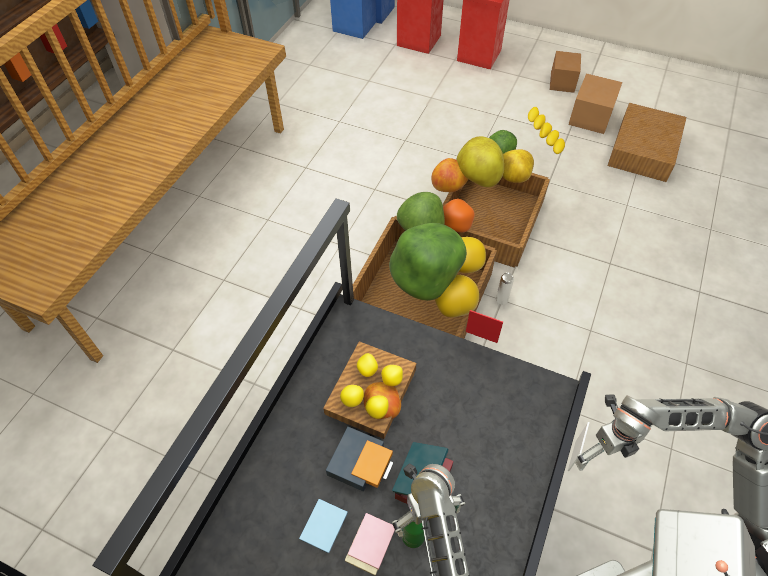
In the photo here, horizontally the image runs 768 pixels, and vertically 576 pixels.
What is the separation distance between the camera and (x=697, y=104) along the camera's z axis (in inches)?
174.82

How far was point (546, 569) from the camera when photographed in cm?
266.1

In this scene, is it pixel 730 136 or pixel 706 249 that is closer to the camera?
pixel 706 249

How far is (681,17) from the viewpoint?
451.9 centimetres

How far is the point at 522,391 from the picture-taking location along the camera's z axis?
216.0cm

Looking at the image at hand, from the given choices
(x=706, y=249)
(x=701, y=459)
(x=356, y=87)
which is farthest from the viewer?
(x=356, y=87)

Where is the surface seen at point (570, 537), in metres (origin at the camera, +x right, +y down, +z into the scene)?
(0.820, 1.097, 2.737)

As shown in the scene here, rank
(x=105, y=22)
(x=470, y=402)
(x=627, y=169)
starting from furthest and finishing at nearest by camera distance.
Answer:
(x=627, y=169), (x=105, y=22), (x=470, y=402)

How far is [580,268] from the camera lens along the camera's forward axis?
359.6cm

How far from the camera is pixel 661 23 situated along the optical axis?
15.117 feet

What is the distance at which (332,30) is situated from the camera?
16.419ft

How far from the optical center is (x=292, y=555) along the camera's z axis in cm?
185.4

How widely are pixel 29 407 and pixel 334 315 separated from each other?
6.004ft

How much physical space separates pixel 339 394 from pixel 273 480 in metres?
0.342

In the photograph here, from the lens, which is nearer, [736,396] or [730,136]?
[736,396]

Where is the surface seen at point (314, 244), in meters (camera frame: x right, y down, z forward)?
(-0.207, -0.129, 1.851)

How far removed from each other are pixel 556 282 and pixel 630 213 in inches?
29.62

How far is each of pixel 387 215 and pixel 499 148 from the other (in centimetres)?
80.9

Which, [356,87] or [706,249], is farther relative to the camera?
[356,87]

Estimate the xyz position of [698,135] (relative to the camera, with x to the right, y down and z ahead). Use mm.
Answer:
(2148, -1042, 4250)

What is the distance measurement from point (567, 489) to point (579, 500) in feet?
0.223

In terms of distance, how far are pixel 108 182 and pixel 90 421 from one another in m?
1.212

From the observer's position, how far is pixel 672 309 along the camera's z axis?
3.428 m
